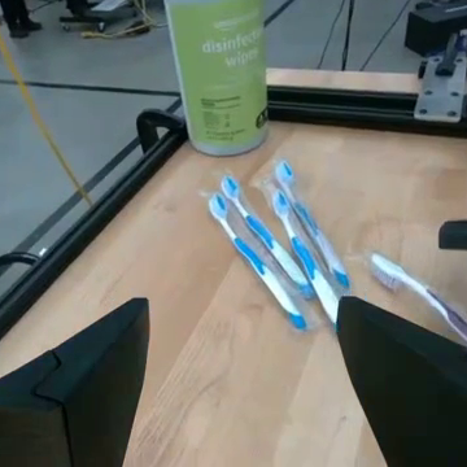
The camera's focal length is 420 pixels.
<question>How far should the fingers shift up or down, in the wrist frame, to be in line with the bottle at (217, 27)? No need to be exact.</question>
<answer>4 in up</answer>
<question>Forward gap along the approach axis between gripper tips and the toothbrush at (217, 201)? No need to be exact.</question>
<answer>about 13 in</answer>
<question>By how much should the gripper move forward to bring its tips level with the bottle at (217, 27)? No need to be exact.</question>
<answer>about 15 in</answer>
